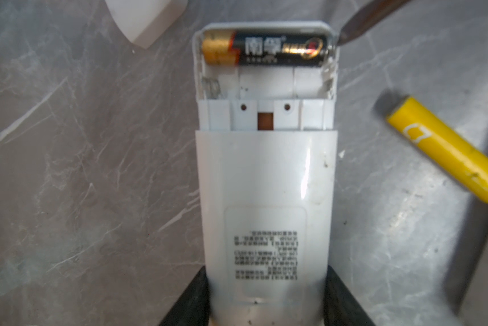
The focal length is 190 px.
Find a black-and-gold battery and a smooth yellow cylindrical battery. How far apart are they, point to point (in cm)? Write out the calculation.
Black-and-gold battery: pixel (228, 47), depth ~ 6.6 cm
Smooth yellow cylindrical battery: pixel (470, 166), depth ~ 6.2 cm
Gap across the image ~ 8.8 cm
Depth gap = 6.6 - 6.2 = 0.4 cm
Straight-line distance = sqrt(gap across the image**2 + depth gap**2) = sqrt(8.8**2 + 0.4**2) = 8.8 cm
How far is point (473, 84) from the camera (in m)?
0.064
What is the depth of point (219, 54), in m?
0.067
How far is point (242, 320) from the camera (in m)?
0.079
